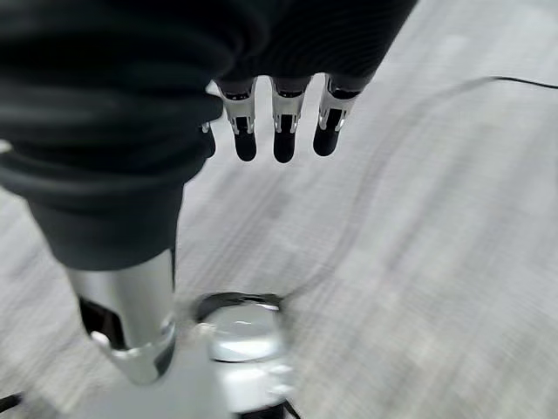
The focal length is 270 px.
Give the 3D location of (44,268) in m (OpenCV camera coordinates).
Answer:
(-0.521, 0.112, 0.653)

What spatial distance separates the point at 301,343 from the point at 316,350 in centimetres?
3.3

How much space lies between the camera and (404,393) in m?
0.558

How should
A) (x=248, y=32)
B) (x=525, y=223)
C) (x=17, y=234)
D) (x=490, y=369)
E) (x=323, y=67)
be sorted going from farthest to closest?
1. (x=17, y=234)
2. (x=525, y=223)
3. (x=490, y=369)
4. (x=323, y=67)
5. (x=248, y=32)

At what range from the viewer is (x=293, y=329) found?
0.589 m

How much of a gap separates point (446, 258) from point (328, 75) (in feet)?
2.090

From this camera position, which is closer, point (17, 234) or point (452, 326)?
point (452, 326)

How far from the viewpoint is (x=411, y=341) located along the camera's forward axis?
0.574 meters

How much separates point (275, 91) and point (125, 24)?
109 mm

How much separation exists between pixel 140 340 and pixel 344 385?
0.602 m

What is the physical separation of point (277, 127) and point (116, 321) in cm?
14.8

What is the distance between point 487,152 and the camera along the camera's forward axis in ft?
2.160

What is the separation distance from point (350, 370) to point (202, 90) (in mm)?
635

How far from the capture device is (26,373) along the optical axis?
23.63 inches

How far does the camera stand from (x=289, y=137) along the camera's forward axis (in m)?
0.190

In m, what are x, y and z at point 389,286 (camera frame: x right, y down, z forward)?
(0.267, 0.142, 0.599)

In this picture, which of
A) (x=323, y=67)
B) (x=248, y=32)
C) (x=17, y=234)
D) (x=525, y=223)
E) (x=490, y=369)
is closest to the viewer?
(x=248, y=32)

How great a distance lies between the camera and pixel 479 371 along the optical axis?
559 mm

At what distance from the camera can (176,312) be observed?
60.9cm

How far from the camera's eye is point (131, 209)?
0.063 meters

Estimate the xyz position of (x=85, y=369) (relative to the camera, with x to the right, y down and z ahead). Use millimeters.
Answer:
(-385, 319, 593)

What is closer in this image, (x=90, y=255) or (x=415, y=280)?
(x=90, y=255)

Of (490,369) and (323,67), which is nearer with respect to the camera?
(323,67)
